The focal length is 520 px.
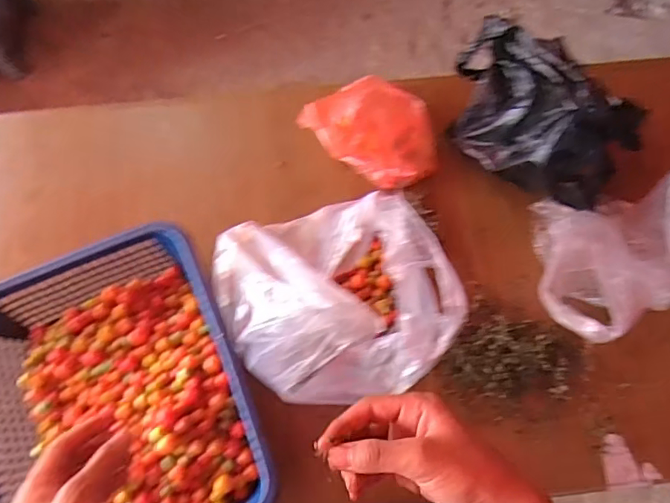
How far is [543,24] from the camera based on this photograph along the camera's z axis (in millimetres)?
1805

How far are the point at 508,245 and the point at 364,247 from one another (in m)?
0.281

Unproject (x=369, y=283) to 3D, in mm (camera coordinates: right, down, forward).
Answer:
(45, 41, 669)

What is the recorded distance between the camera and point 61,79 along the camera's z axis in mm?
1746

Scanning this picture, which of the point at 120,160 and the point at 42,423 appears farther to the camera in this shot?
the point at 120,160

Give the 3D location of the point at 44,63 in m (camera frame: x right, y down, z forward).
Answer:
(-0.955, -0.619, 1.760)

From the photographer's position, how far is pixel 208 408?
58.2 cm

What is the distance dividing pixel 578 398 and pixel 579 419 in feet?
0.081

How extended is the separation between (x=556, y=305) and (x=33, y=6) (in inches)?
80.24

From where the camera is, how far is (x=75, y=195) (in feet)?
2.500

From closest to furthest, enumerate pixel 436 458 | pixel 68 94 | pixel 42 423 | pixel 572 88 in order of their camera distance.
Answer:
pixel 436 458 → pixel 572 88 → pixel 42 423 → pixel 68 94

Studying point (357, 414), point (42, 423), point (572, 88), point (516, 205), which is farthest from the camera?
point (516, 205)

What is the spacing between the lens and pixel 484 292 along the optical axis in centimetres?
69.0

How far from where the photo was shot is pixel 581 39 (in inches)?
71.35

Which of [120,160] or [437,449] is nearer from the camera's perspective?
[437,449]

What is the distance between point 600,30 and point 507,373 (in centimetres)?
164.3

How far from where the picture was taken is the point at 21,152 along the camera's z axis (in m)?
0.783

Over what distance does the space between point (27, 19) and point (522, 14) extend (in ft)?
5.552

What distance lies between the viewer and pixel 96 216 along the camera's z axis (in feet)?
2.465

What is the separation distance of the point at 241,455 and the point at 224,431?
0.106ft

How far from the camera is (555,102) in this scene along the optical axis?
0.581 m

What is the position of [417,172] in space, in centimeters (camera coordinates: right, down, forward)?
(11.6, -11.1, 71.8)

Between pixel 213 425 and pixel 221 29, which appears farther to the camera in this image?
pixel 221 29
